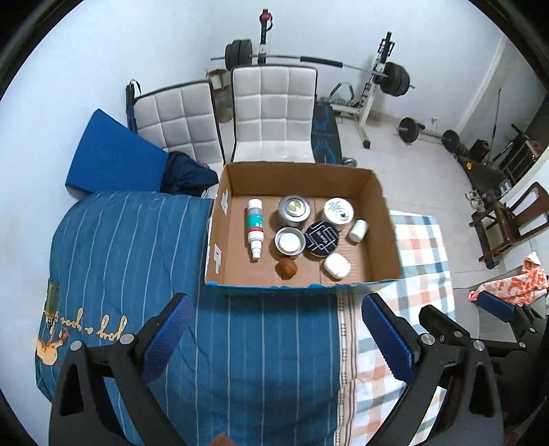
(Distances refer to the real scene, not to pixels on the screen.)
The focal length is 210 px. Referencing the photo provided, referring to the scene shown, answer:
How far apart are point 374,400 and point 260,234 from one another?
44.5 cm

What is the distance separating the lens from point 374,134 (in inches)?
71.10

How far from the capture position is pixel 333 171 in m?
0.431

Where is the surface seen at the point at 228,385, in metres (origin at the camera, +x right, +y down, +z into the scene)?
(-0.092, 0.294, 0.319)

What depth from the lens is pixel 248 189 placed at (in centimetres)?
48.4

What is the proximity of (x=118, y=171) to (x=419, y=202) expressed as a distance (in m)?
1.967

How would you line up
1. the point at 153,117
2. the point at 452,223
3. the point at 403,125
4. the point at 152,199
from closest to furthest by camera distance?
the point at 152,199
the point at 153,117
the point at 452,223
the point at 403,125

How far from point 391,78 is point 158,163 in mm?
1746

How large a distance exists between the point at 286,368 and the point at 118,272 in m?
0.429

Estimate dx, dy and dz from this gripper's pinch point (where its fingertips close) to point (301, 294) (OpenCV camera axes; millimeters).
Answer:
(48, 81, 253)

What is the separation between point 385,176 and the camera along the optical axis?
1543 mm

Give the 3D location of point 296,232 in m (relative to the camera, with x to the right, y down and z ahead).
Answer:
(0.043, 0.001, 0.441)

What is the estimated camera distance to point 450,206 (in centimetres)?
147.3

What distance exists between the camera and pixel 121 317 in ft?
1.149

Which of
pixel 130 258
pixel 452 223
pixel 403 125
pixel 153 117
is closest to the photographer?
pixel 130 258

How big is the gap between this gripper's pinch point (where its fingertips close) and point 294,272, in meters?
0.286

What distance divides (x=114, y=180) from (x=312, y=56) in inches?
70.86

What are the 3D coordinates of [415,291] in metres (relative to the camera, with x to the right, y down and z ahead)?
(0.333, 0.142, 0.412)

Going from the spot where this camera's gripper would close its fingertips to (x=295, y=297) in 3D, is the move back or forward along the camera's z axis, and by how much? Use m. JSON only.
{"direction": "forward", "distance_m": 0.275}

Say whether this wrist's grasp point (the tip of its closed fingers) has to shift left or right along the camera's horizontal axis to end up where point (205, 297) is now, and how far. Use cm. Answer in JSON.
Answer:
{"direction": "left", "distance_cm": 14.2}

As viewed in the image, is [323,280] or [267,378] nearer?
[267,378]

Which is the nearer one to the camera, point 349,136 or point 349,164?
point 349,164

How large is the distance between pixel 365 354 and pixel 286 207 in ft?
1.156

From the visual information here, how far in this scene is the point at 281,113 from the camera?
915 mm

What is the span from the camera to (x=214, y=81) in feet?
4.659

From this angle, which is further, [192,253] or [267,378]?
[192,253]

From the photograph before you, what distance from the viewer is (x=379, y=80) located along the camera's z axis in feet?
4.136
